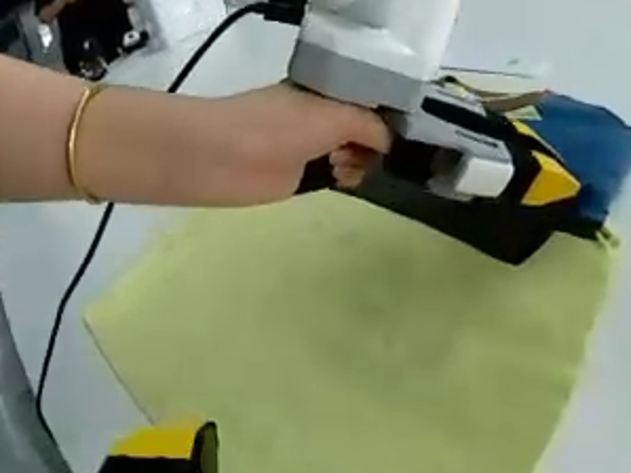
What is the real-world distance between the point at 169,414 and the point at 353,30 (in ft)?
0.775

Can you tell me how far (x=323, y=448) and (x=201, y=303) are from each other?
15.3 centimetres

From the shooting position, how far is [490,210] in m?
0.287

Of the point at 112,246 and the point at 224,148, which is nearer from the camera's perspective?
the point at 224,148

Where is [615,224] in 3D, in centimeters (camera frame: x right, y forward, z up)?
(19.3, 24.1, 0.7)

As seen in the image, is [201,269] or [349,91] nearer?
[349,91]

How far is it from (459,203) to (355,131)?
136mm

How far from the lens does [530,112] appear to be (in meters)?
0.362

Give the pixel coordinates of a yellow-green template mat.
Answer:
(364, 360)

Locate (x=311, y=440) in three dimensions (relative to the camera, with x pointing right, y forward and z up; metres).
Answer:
(-0.008, 0.212, -0.103)

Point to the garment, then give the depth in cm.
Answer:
(600,138), 30.1 cm

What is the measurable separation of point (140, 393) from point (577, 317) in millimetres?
278

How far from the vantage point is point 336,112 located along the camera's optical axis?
0.634 feet

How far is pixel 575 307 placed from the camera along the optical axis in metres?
0.210

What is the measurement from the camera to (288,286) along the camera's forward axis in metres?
0.302

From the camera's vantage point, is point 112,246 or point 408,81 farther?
point 112,246

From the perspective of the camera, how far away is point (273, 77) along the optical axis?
26.69 inches

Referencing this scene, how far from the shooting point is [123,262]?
1.323ft

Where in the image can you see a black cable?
(89, 254)

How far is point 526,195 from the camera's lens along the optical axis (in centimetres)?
22.4
